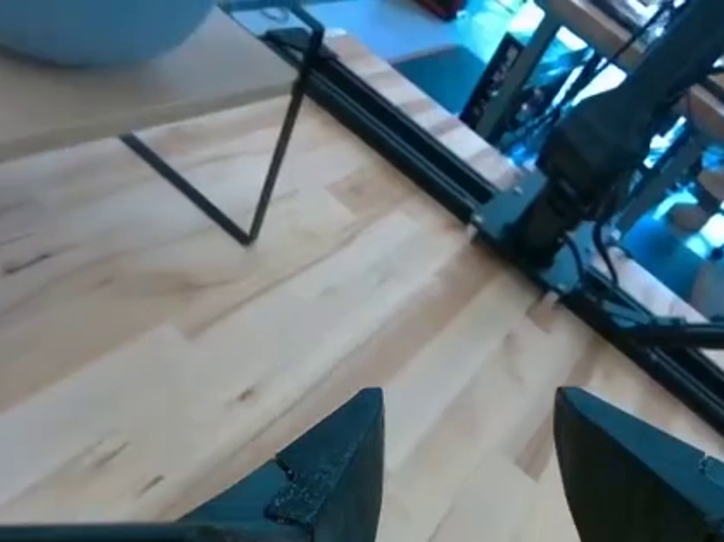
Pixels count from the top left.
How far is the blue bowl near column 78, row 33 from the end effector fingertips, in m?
0.247 metres
